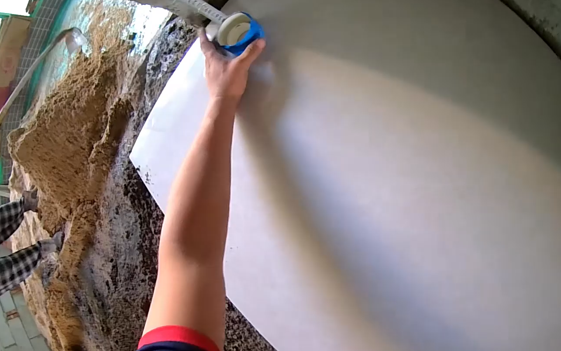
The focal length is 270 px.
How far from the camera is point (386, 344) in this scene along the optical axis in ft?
1.132

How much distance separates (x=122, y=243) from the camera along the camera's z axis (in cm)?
82.4

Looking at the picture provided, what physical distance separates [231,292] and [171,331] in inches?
11.73

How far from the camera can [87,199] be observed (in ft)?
2.919

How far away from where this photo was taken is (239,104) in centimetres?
46.1

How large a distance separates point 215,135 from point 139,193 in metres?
0.345

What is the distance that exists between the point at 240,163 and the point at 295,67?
185mm

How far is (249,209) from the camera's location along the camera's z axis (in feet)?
1.489

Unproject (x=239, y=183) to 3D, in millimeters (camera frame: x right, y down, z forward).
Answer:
(-71, 13, 460)

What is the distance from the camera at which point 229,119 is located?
0.405 metres

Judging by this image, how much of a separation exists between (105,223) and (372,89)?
3.333ft

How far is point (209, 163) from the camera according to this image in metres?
0.344

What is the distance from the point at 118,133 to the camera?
31.73 inches

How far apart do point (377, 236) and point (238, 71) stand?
1.077ft

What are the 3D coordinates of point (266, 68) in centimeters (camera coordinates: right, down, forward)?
(-2.7, -18.2, 43.3)

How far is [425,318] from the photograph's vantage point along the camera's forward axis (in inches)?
12.60

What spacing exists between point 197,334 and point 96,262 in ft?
3.527

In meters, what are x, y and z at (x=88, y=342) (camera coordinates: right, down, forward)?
(-1.289, 1.010, 1.151)
